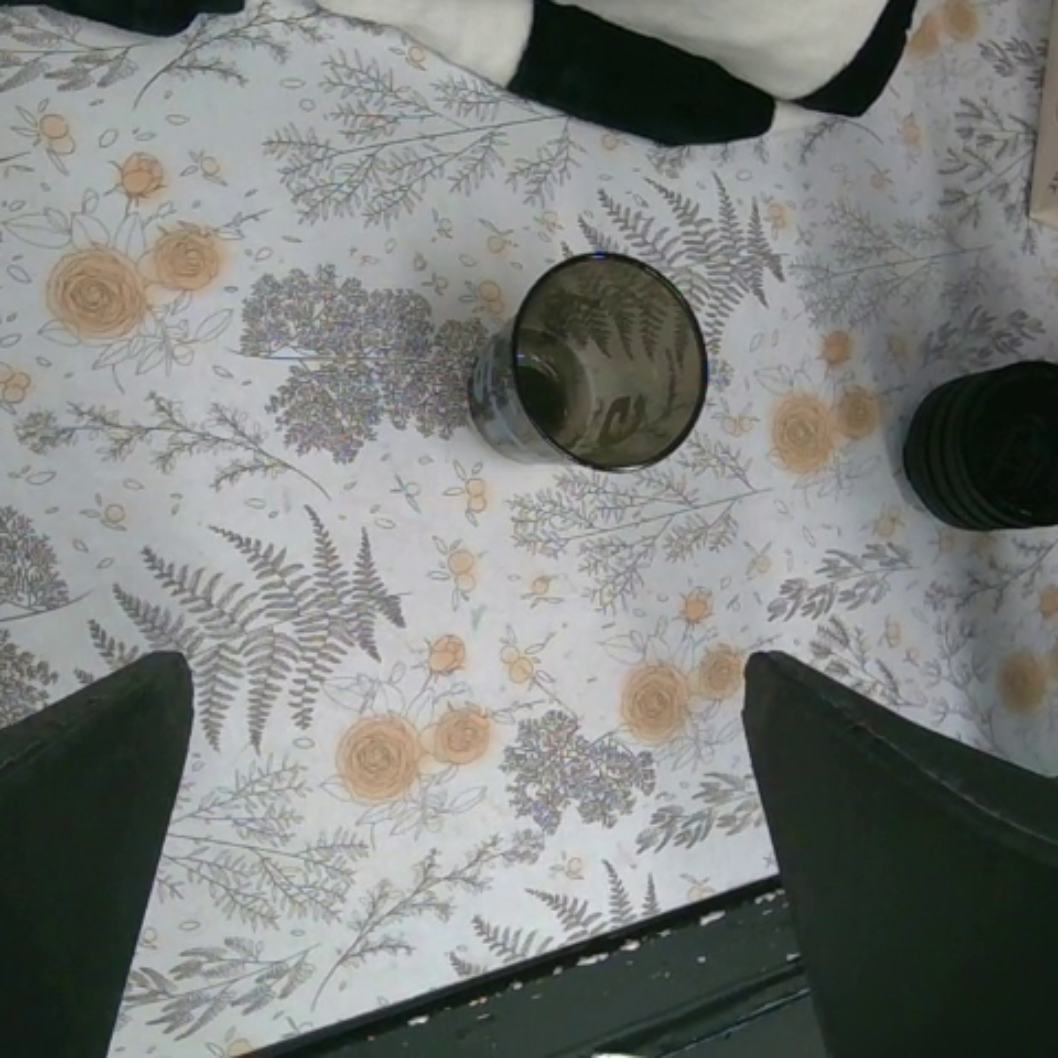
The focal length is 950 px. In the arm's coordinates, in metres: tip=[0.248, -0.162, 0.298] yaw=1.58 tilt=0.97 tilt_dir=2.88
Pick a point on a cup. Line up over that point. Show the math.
Cup: at (587, 386)
Where the gripper would land: (235, 610)
Gap right in the picture ≈ 0.165 m
Gap up in the picture ≈ 0.109 m
Picture right, in the arm's axes = (cos(yaw), sin(yaw)) = (cos(1.58), sin(1.58)) = (-0.009, 1.000)
Picture up, in the arm's axes = (-sin(yaw), cos(yaw)) = (-1.000, -0.009)
Move = gap right × picture right + gap up × picture up = 0.165 × (-0.009, 1.000) + 0.109 × (-1.000, -0.009) = (-0.110, 0.164) m
New position = tip + move = (0.248, -0.162) + (-0.110, 0.164) = (0.138, 0.002) m
Distance to move = √((-0.110)² + 0.164²) = 0.197 m
Lined up before the move (within 0.02 m)? 0.197 ≥ 0.02, so no
